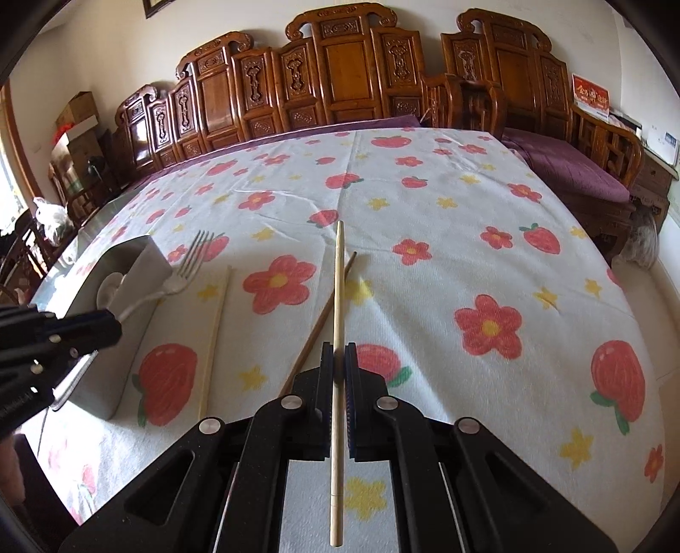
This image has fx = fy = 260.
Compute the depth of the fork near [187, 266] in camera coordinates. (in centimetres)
27.6
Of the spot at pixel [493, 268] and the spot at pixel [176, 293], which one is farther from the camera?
spot at pixel [176, 293]
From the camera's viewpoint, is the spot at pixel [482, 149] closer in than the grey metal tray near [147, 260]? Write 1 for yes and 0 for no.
0
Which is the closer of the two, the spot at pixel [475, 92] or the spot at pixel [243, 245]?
spot at pixel [243, 245]
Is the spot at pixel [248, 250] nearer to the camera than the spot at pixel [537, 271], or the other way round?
spot at pixel [537, 271]
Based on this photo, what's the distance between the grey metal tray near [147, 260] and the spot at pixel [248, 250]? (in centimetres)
11.7
